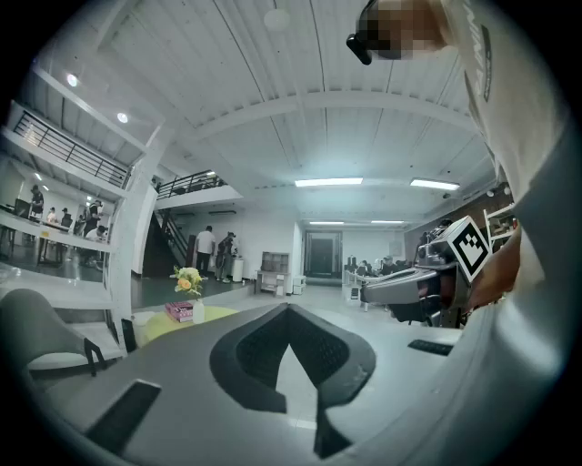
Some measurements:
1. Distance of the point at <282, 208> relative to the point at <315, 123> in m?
approx 3.22 meters
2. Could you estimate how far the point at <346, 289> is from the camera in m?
That's 3.33 meters.
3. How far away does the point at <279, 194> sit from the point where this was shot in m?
That's 3.77 meters.
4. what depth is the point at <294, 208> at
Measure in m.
That's 4.60 meters.
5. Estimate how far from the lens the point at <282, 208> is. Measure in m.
It's about 4.67 meters away.
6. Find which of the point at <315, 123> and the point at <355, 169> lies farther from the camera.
The point at <355, 169> sits farther back.
